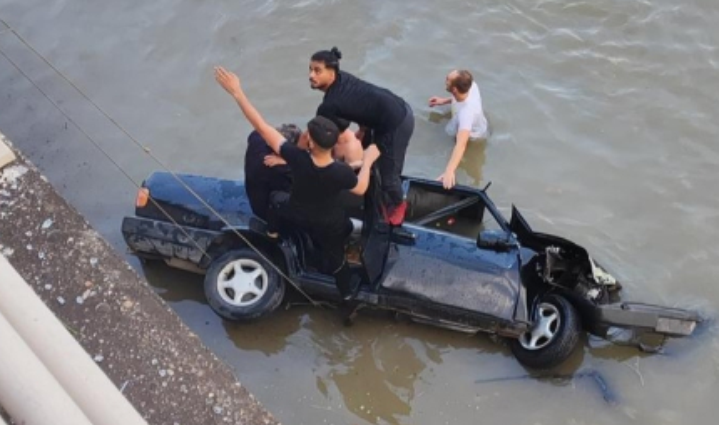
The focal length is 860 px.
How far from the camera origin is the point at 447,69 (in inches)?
340

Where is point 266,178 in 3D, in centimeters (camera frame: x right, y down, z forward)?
(-65, -25, 631)

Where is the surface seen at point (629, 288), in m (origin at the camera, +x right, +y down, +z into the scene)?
(2.15, 0.61, 6.69)

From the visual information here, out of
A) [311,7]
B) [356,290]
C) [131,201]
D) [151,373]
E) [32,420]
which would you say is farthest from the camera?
[311,7]

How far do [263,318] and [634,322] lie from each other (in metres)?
2.77

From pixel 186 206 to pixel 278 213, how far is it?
79cm

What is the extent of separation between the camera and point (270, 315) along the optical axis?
665cm

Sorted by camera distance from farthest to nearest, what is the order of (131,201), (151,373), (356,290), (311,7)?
1. (311,7)
2. (131,201)
3. (356,290)
4. (151,373)

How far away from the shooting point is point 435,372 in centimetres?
637

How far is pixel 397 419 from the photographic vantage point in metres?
6.18

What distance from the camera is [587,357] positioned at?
630 centimetres

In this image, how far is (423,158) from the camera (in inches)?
318

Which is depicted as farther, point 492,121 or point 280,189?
point 492,121

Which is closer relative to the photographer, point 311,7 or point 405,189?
point 405,189

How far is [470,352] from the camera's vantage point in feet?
21.1

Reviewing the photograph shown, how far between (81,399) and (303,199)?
3301 mm

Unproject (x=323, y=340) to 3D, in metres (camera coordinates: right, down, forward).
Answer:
(-0.26, 0.97, 6.64)

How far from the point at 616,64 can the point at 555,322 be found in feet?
11.0

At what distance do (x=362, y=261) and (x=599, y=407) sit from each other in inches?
78.3

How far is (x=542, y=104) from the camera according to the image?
8196 mm

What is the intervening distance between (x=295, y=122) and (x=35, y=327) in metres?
5.77

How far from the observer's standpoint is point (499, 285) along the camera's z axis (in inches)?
234

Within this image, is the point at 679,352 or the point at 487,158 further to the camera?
the point at 487,158
